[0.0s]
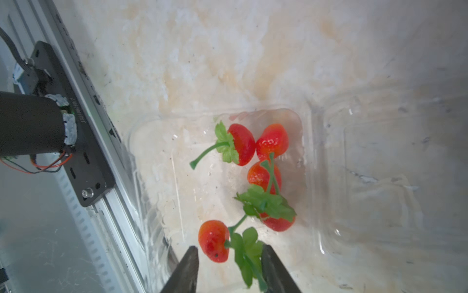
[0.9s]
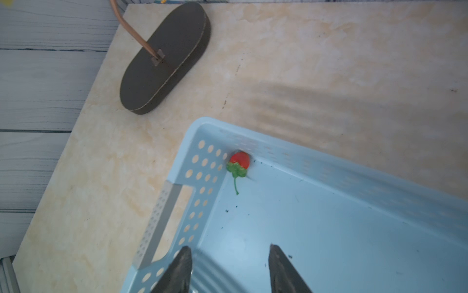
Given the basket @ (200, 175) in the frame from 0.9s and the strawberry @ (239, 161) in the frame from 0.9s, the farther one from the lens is the strawberry.
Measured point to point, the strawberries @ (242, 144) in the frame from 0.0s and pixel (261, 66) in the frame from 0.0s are 5.5 cm apart.
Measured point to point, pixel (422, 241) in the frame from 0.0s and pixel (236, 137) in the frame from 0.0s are 12.7 cm apart.
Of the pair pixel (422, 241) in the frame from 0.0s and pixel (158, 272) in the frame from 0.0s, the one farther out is pixel (158, 272) in the frame from 0.0s.
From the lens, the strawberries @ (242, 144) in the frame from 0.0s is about 11.3 cm away.
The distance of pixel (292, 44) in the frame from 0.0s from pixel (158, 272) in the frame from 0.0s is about 24.5 cm.
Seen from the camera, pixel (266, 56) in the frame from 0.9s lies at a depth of 22.5 cm.
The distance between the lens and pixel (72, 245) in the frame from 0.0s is 24.8 cm.
